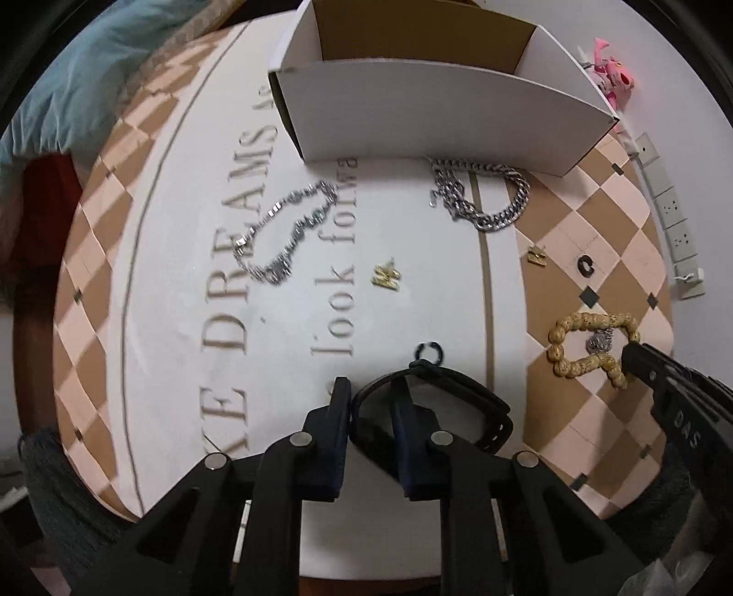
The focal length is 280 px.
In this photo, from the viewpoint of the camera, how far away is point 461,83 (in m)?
0.089

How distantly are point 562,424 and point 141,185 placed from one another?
13.44 inches

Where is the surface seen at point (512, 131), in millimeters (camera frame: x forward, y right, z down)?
(115, 79, -98)

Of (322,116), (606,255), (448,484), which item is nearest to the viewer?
(448,484)

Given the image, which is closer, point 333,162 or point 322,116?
point 322,116

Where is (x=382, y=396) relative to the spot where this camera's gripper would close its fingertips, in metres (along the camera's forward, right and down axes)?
(-0.001, 0.007, 0.006)

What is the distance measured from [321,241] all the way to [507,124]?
4.76 inches

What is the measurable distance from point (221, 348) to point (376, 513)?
0.398 ft

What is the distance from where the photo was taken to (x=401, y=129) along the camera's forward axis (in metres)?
0.126

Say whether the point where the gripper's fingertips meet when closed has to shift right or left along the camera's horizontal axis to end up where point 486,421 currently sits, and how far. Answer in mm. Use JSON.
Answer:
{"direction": "right", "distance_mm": 61}

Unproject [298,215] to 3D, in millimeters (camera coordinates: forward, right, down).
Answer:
(146, -38, -53)

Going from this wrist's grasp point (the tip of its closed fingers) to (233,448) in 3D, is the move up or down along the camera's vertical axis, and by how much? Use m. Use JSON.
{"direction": "down", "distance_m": 0.039}

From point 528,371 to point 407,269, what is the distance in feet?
0.281

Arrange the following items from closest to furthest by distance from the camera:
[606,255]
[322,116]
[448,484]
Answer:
1. [448,484]
2. [322,116]
3. [606,255]

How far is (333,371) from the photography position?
0.438 feet

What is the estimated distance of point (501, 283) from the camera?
13.9cm

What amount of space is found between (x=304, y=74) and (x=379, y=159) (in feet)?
0.243

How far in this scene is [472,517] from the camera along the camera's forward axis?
0.153 feet

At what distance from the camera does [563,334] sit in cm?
13.1

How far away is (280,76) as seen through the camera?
84 mm

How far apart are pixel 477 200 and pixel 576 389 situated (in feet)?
0.419

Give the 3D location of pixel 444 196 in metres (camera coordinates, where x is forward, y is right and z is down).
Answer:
(0.146, 0.043, -0.065)

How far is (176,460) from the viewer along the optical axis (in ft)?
0.409

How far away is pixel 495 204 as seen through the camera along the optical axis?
146 mm

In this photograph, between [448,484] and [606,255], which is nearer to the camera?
[448,484]

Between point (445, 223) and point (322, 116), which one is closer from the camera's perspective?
point (322, 116)

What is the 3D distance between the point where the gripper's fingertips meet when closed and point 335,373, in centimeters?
1.7
